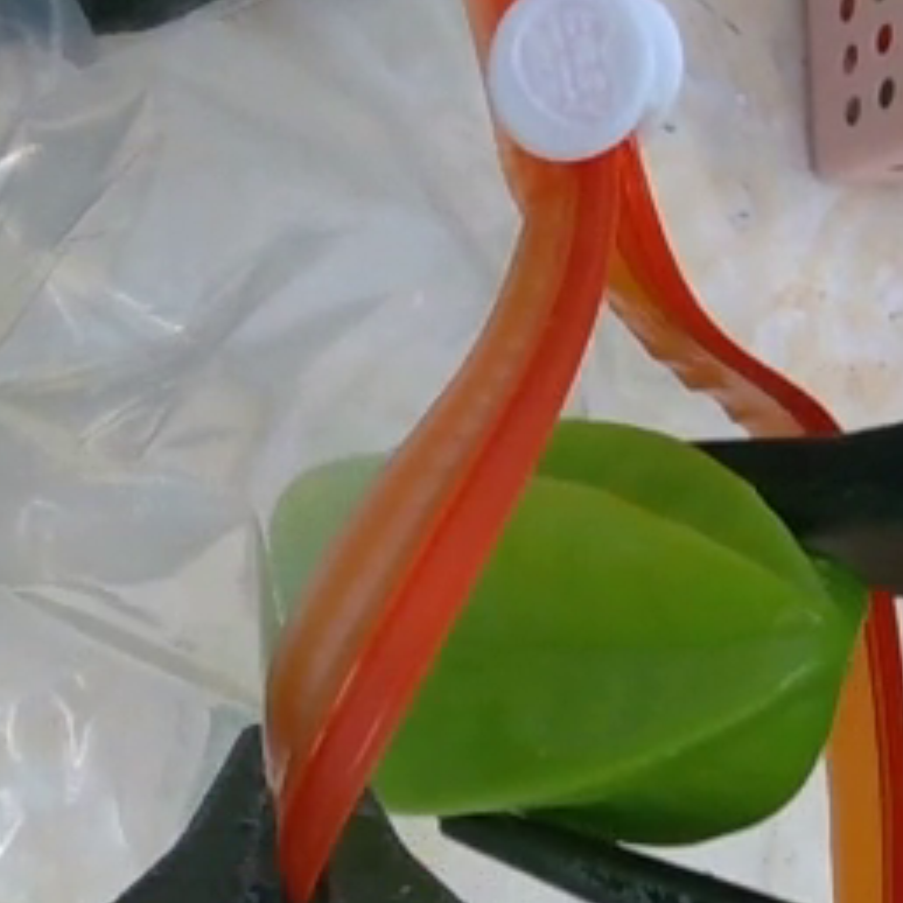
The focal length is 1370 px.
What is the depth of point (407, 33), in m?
0.380
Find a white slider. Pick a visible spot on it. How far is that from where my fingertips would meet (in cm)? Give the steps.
Where the fingertips would meet: at (300, 770), depth ≈ 14.9 cm
White slider: at (582, 61), depth ≈ 12.2 cm
Ahead = object depth - fingertip depth = 12.2 - 14.9 = -2.7 cm
Right of the fingertips ≈ 2.5 cm
Down from the fingertips ≈ -6.7 cm
Distance = √(ahead² + right² + down²) = √((-2.7)² + 2.5² + (-6.7)²) = 7.6 cm
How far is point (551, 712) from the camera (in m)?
0.150
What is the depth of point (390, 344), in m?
0.377
